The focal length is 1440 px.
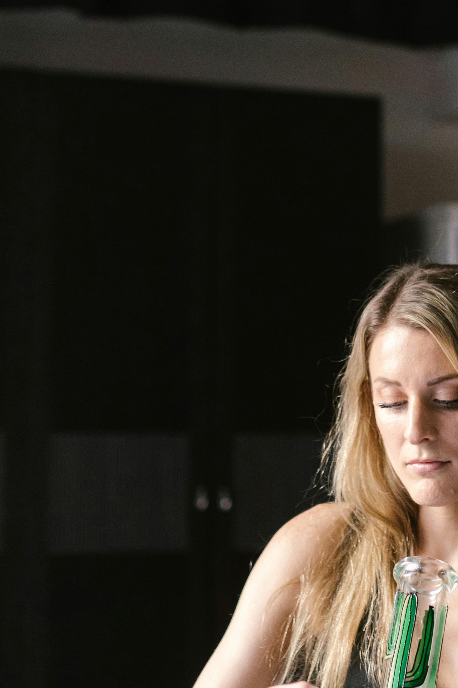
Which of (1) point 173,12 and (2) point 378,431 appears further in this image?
(1) point 173,12

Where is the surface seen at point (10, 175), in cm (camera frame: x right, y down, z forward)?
(-50, -39, 340)

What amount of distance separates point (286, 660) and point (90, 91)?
209cm

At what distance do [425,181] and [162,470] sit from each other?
1339 mm

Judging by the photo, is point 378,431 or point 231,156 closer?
point 378,431

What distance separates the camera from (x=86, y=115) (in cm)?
344

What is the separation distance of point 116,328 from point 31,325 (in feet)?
0.64

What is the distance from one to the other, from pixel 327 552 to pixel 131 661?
182 cm

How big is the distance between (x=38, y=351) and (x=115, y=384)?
0.19m

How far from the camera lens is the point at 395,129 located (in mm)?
4221

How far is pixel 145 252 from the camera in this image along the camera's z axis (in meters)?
3.45

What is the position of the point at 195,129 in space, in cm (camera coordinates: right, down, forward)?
(-8, -52, 351)

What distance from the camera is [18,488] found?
3.35 m

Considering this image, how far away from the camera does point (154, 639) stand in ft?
11.1

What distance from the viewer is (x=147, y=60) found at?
13.2 feet

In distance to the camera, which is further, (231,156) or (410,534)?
(231,156)

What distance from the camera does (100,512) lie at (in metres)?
3.39

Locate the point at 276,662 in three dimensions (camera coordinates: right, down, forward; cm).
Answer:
(5, 36, 162)

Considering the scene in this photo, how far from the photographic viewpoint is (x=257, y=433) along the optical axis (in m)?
3.49

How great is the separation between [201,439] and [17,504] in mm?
455

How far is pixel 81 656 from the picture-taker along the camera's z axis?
3331mm
